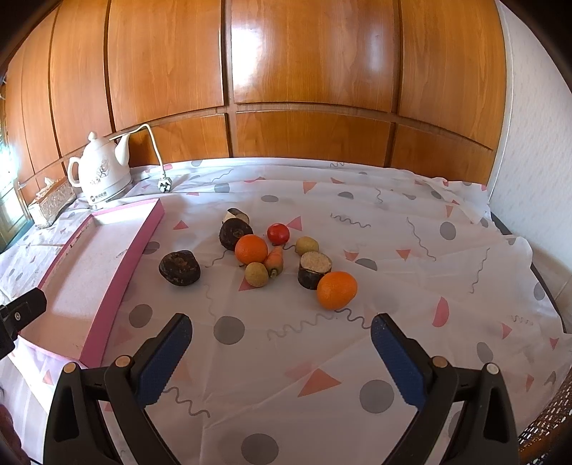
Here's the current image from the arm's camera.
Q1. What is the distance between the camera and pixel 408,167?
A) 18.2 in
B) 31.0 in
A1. A) 18.2 in

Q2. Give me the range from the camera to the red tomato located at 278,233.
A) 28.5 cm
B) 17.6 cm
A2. A) 28.5 cm

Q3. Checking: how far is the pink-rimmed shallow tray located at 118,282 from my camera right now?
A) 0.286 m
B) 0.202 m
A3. B) 0.202 m

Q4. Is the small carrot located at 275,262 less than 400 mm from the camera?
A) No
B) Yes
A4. B) Yes

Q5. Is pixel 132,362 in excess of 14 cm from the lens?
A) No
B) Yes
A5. A) No

